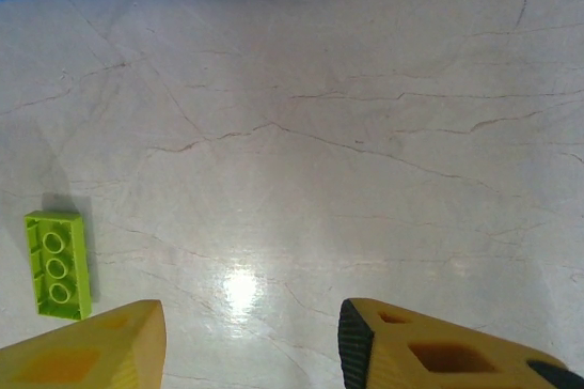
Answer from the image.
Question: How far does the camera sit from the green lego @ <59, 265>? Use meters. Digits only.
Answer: 0.248

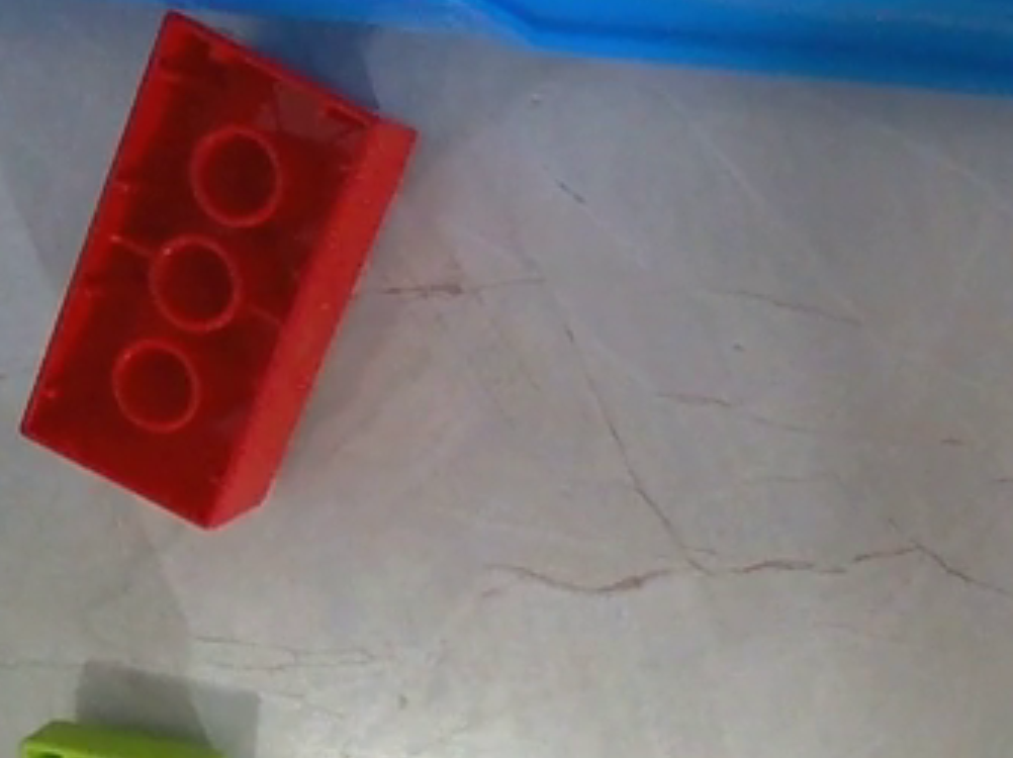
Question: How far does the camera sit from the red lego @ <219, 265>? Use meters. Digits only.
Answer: 0.168

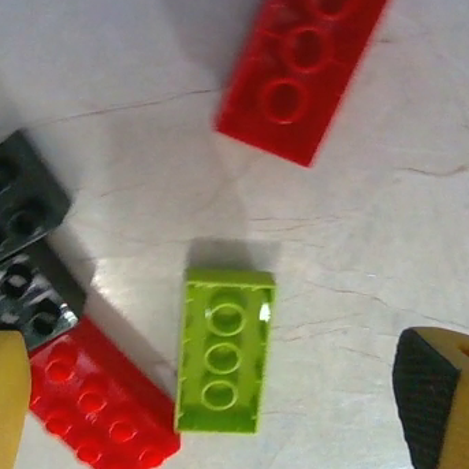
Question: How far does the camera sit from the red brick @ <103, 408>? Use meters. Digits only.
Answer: 0.186

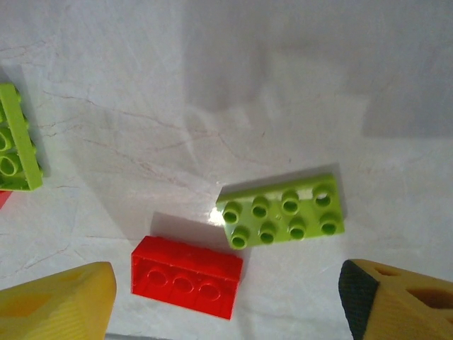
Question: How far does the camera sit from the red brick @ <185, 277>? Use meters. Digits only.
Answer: 0.165

